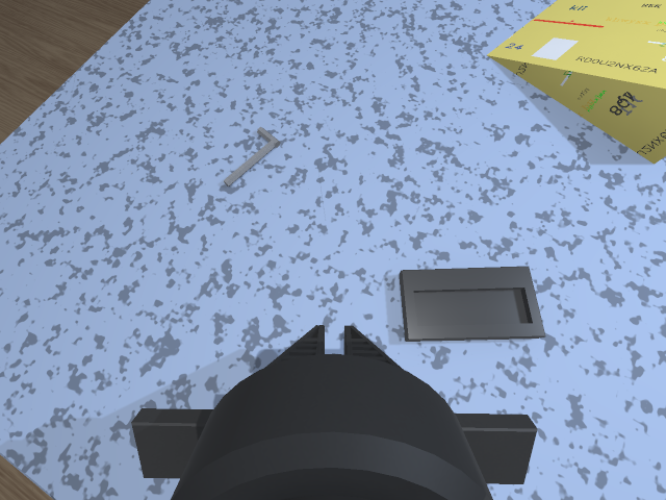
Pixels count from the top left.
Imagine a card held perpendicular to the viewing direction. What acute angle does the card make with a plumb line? About 69 deg
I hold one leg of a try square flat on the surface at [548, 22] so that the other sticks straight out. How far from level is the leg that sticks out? About 69 deg
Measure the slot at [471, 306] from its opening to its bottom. About 5 millimeters
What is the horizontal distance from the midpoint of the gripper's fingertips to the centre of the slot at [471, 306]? About 75 millimeters
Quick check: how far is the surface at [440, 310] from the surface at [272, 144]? About 153 millimeters
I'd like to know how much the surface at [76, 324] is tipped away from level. About 0 deg
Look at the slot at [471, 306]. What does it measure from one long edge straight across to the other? About 19 millimeters
